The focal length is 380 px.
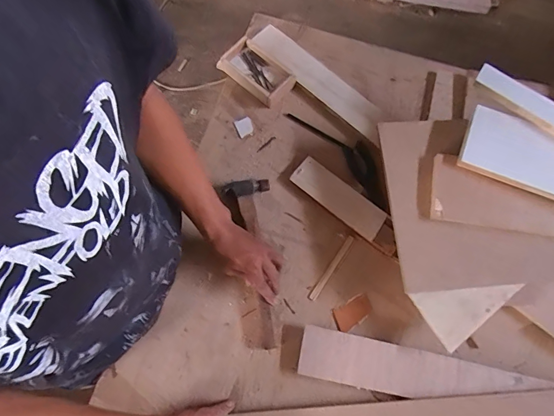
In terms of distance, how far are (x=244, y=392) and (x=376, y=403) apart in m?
0.217

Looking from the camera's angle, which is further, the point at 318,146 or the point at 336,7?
the point at 336,7

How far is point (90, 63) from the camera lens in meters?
0.281

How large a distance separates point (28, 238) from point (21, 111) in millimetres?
101

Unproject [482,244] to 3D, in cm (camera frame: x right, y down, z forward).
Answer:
(34.5, 6.2, 63.9)

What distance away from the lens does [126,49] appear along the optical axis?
1.071 feet

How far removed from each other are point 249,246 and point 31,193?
0.387 m

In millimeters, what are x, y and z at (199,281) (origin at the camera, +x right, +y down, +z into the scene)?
(-140, 133, 689)

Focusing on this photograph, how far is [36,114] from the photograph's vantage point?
24.0cm

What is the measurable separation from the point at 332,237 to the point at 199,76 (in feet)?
3.712

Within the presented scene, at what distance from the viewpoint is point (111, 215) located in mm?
361

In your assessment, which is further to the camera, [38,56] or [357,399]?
[357,399]

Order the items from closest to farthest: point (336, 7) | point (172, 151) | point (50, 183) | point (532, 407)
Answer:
point (50, 183), point (172, 151), point (532, 407), point (336, 7)

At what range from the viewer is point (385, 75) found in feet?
2.711

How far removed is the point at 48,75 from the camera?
0.243 m

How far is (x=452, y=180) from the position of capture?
64.4 cm

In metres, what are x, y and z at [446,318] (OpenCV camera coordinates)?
(0.275, 0.180, 0.618)

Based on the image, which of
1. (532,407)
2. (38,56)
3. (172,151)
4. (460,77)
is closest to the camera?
(38,56)

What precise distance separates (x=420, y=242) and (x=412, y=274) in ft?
0.181

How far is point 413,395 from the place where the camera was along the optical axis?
626 mm

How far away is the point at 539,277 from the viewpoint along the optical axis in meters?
0.649

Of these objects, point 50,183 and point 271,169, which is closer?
point 50,183

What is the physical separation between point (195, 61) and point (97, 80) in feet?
4.645
